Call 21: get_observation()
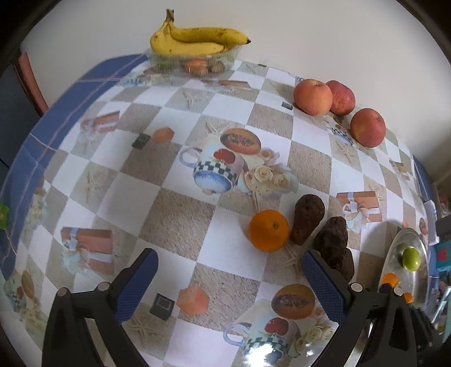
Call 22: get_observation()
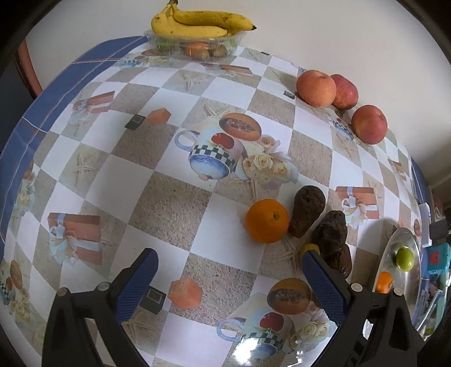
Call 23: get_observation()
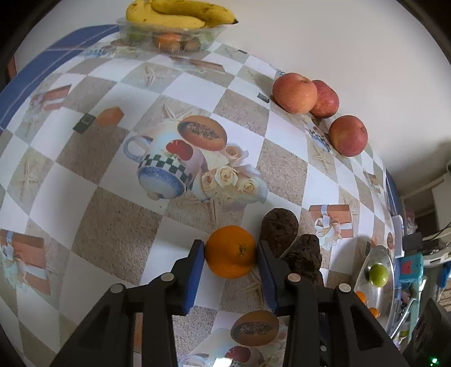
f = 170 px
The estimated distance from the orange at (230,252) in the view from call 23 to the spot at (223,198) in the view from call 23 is 5.7 cm.
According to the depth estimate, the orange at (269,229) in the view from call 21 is 14.5 cm from the camera.
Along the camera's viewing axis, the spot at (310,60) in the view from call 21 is 26.9 cm out.
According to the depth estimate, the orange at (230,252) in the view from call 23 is 11.0 cm from the camera.
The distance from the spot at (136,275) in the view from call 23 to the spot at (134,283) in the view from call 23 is 0.7 cm.
